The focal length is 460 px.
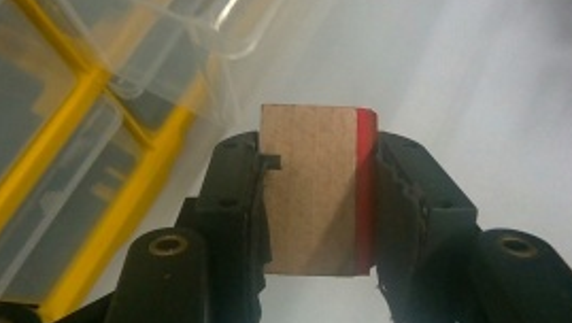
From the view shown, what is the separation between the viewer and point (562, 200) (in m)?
0.305

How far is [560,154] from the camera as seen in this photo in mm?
317

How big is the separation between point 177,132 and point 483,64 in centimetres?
22.9

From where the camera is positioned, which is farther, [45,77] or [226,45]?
[45,77]

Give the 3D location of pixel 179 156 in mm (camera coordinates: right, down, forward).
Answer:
(-77, -4, 331)

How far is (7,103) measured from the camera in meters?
0.184

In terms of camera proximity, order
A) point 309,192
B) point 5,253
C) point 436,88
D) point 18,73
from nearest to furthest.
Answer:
1. point 309,192
2. point 18,73
3. point 5,253
4. point 436,88

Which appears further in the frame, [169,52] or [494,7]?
[494,7]

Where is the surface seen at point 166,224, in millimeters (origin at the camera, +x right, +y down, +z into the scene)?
(-81, 43, 313)

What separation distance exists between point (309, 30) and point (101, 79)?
0.622 ft

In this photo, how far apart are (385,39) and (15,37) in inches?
10.32

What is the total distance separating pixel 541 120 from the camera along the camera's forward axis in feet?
1.072

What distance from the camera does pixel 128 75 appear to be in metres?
0.198

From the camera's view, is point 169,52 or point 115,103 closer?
point 169,52

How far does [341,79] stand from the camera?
34.7 centimetres

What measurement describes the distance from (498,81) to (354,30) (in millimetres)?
113

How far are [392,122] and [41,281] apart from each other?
0.247m

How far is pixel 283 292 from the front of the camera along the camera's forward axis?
294 millimetres

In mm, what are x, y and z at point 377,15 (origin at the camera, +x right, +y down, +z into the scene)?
(72, -115, 366)

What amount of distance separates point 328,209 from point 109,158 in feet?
0.701

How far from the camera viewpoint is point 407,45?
355mm

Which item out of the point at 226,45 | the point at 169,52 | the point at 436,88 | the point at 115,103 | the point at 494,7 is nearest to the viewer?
the point at 226,45

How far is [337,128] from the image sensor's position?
0.282ft
